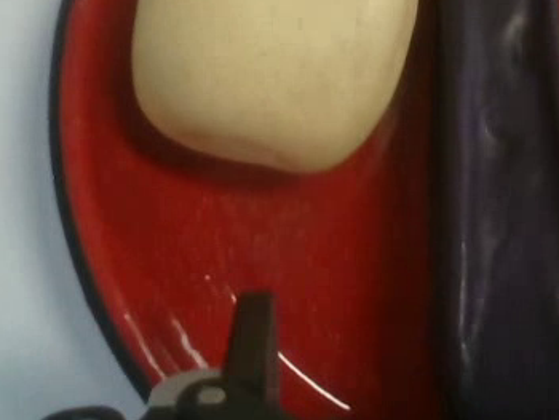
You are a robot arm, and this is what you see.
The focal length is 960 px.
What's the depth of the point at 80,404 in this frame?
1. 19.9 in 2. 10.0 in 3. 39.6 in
2. 10.0 in
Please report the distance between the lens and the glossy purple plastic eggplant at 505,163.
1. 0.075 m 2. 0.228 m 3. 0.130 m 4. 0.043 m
2. 0.228 m
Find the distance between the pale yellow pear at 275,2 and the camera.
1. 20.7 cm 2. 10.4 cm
1. 20.7 cm
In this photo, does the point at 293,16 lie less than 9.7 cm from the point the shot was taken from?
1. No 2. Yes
1. No
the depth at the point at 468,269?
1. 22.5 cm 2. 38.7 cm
1. 22.5 cm
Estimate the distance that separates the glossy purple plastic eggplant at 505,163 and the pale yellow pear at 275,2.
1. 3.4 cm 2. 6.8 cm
2. 6.8 cm
